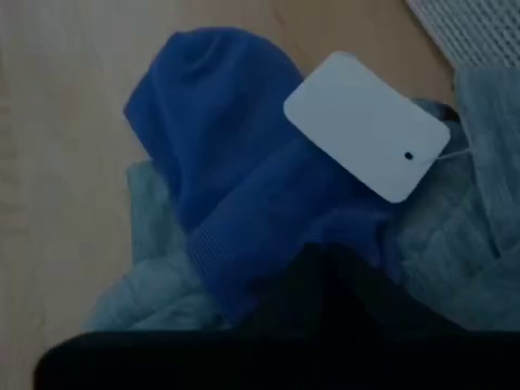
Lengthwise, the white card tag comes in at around 5 centimetres.
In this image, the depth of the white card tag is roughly 12 centimetres.
